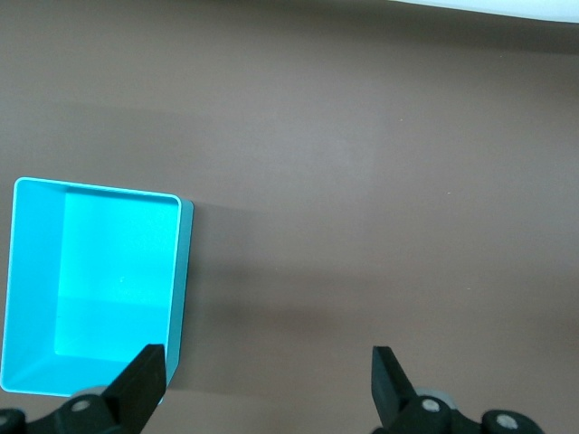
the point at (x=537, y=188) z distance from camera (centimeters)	61
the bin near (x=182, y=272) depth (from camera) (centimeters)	57
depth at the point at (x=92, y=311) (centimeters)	61
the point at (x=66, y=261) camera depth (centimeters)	61
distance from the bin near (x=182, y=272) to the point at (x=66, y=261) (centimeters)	22
